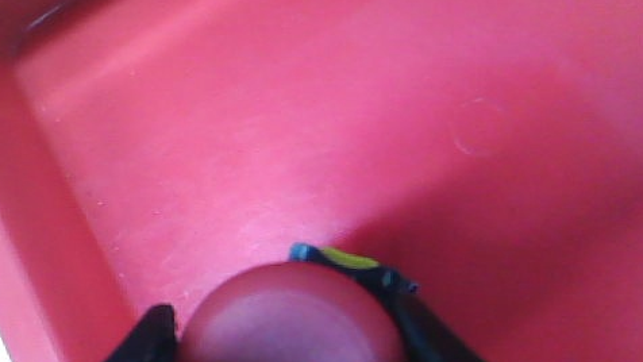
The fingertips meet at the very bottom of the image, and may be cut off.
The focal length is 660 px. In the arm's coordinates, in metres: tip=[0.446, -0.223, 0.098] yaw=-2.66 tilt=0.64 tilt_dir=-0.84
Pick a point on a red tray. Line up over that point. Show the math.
Red tray: at (435, 68)
Going straight down, the gripper lands at: (293, 353)
Offset right in the picture ≈ 0.031 m
Offset up in the picture ≈ 0.080 m
Picture right, in the arm's axes = (cos(yaw), sin(yaw)) = (cos(-2.66), sin(-2.66)) = (-0.886, -0.463)
Picture up, in the arm's axes = (-sin(yaw), cos(yaw)) = (0.463, -0.886)
Move = offset right × picture right + offset up × picture up = 0.031 × (-0.886, -0.463) + 0.080 × (0.463, -0.886) = (0.010, -0.085) m
Goal = tip + move = (0.446, -0.223) + (0.010, -0.085) = (0.456, -0.308) m
Length of the move = √(0.010² + (-0.085)²) = 0.086 m
Lined up already (within 0.02 m)? 0.086 ≥ 0.02, so no
